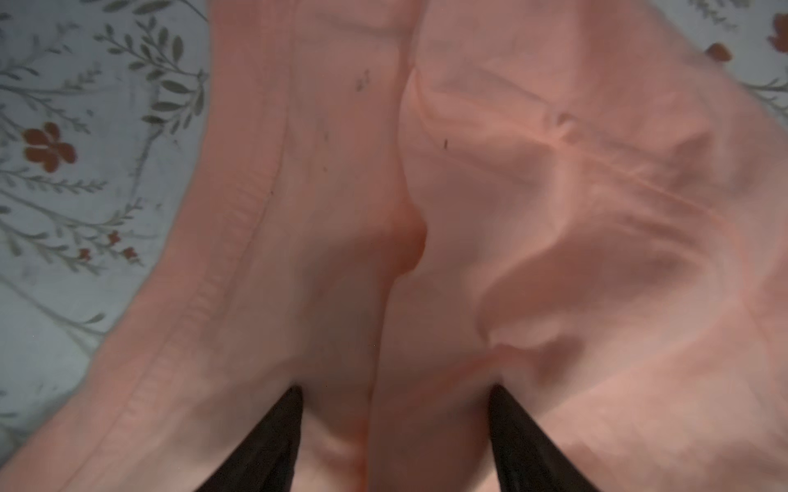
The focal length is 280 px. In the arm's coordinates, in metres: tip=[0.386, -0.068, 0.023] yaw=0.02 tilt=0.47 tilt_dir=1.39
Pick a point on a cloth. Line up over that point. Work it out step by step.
Cloth: at (409, 238)
Spot straight below the gripper: (390, 399)
Error right in the image ≈ 0.008 m
Error up in the image ≈ 0.054 m
Image right, in the arm's axes = (cos(yaw), sin(yaw)) = (cos(0.02), sin(0.02)) = (1.000, 0.020)
Image up, in the arm's axes = (-sin(yaw), cos(yaw)) = (-0.020, 1.000)
Move = error right * image right + error up * image up = 0.008 * (1.000, 0.020) + 0.054 * (-0.020, 1.000) = (0.007, 0.054) m
Goal = tip + move = (0.386, -0.068) + (0.007, 0.054) = (0.393, -0.014) m
Distance to move = sqrt(0.007^2 + 0.054^2) = 0.054 m
Lined up before the move (within 0.02 m)? 0.054 >= 0.02, so no
